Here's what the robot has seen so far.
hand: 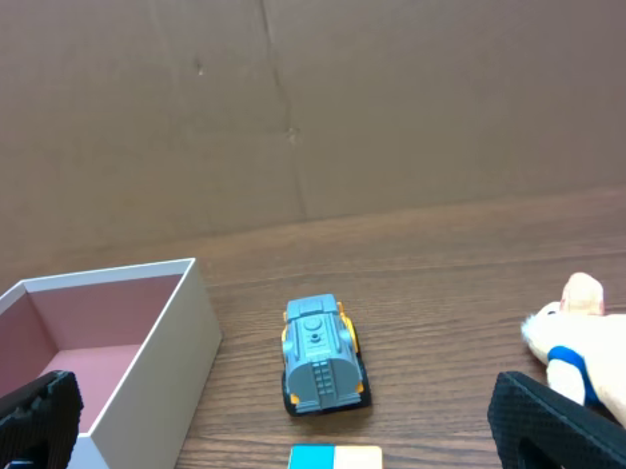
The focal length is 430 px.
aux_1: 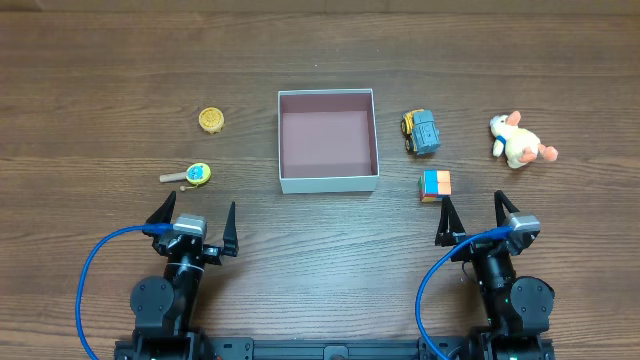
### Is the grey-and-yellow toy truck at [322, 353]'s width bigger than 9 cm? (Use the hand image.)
no

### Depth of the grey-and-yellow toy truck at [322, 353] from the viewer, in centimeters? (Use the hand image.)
28.5 cm

